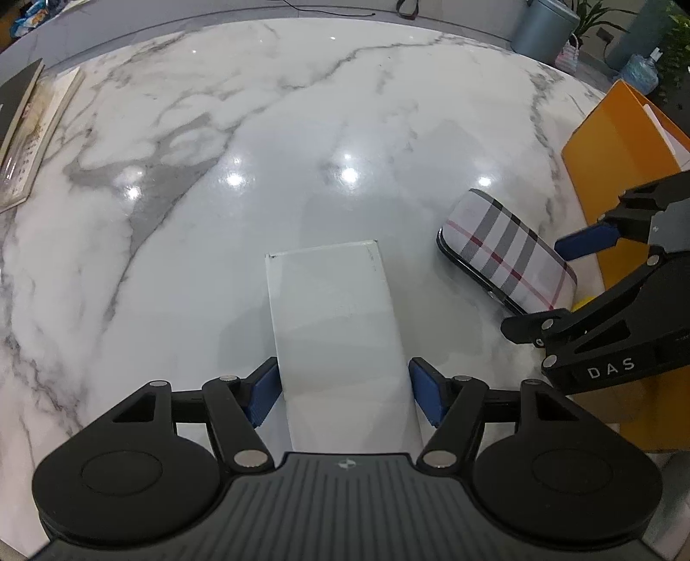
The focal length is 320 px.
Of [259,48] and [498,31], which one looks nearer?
[259,48]

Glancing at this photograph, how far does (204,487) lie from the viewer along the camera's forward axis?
0.159 ft

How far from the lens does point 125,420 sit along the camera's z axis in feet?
0.22

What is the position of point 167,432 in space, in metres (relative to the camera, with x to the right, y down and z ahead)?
(-0.043, 0.034, 0.062)

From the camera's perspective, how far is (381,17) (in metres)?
1.03

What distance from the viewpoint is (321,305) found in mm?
136

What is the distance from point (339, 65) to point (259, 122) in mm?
110

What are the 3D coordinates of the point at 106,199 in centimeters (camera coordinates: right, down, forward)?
(-17.6, -6.5, 18.0)

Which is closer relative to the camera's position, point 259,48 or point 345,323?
point 345,323

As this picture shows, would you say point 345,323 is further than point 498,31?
No

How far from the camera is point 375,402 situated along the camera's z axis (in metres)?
0.13

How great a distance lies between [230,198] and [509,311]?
0.630 ft

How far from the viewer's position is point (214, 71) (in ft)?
0.77

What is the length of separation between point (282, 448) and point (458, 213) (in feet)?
0.54

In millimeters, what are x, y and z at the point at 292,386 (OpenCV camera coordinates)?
(-23, 40, 128)

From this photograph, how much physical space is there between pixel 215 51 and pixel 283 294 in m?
0.29

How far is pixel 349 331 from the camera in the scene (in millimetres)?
133

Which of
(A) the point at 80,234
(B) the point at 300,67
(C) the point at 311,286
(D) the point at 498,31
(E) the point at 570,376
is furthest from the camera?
(D) the point at 498,31

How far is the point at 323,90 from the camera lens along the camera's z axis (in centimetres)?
23.6

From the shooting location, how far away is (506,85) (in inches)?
11.23

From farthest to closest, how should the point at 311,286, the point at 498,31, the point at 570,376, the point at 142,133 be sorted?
1. the point at 498,31
2. the point at 142,133
3. the point at 311,286
4. the point at 570,376

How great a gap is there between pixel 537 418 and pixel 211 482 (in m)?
0.08

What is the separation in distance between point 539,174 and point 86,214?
0.37 metres
